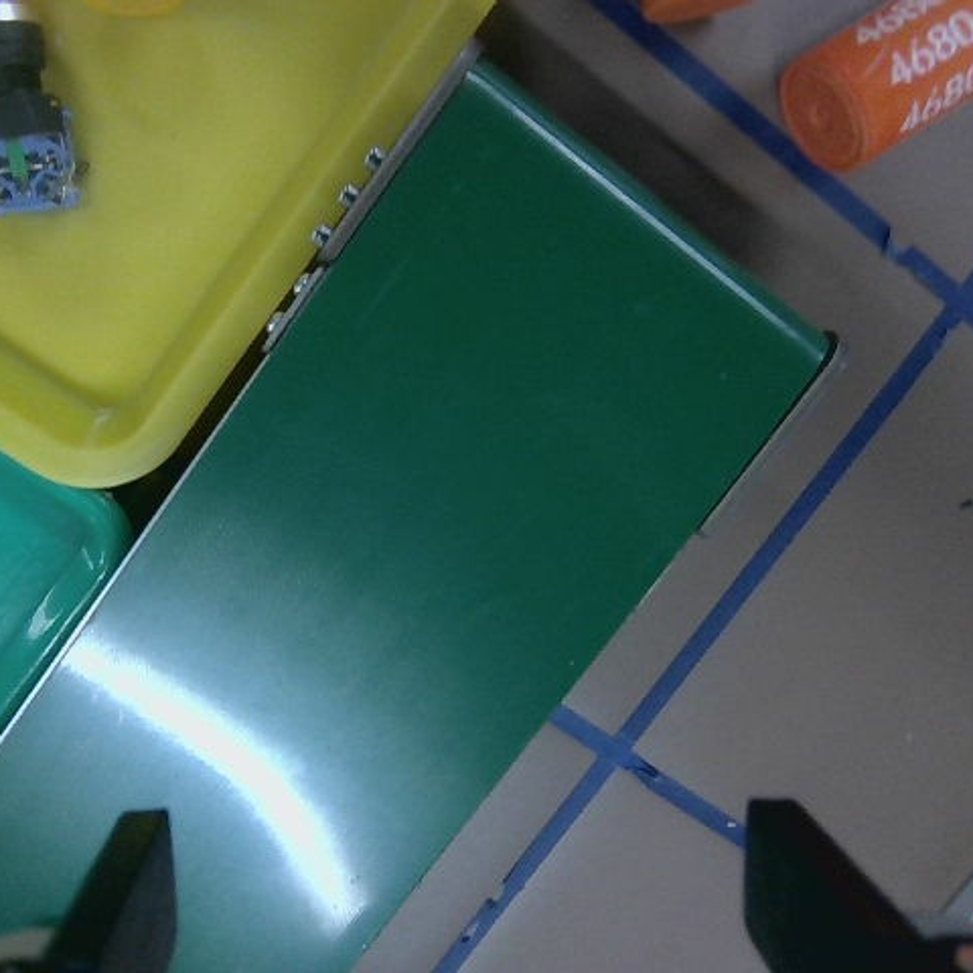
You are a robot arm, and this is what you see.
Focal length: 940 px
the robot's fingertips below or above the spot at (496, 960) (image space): above
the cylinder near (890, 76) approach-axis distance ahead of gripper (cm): 19.5
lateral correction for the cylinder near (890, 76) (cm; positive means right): +16.8
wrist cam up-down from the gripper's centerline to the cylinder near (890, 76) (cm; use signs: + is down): -18.3
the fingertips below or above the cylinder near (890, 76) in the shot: below
